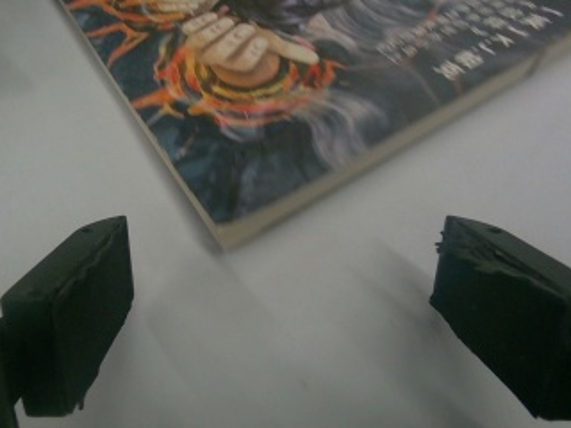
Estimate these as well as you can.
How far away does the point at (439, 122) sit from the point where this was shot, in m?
0.139 m.

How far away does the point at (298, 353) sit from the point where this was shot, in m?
0.101 m.

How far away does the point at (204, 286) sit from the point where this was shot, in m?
0.108 m.

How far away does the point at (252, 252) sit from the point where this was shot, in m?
0.113 m.

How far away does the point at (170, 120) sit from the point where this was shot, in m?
0.129 m.

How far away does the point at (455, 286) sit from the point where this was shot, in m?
0.085 m.

